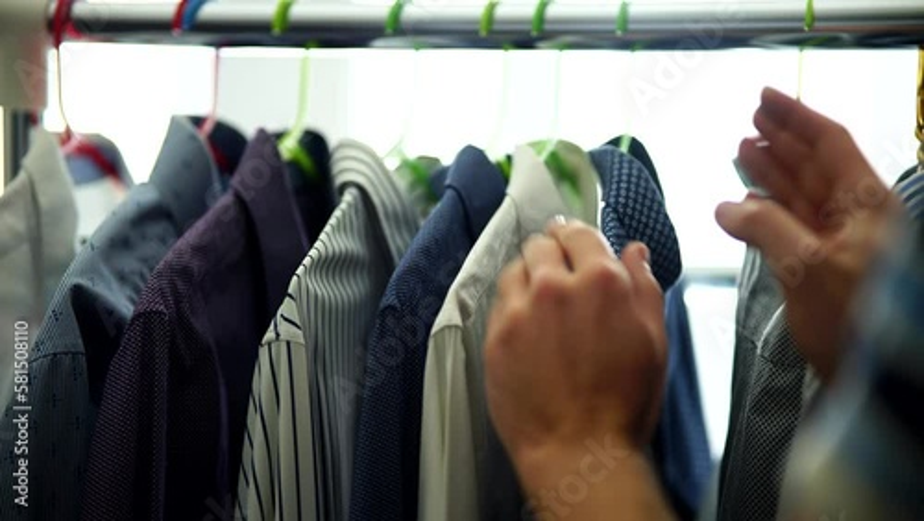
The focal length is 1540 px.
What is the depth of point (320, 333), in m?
1.000
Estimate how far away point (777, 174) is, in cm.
99.3
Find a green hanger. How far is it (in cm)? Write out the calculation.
Pixel: (409, 163)
Edge pixels: (400, 0), (424, 211)
Size in the image = sqrt((424 - 400)^2 + (211 - 0)^2) = 212 px
True size: about 16.0 cm
Depth = focal length * true size / size in the image = 1540 * 16.0 / 212 = 116.2 cm
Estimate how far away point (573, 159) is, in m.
1.121
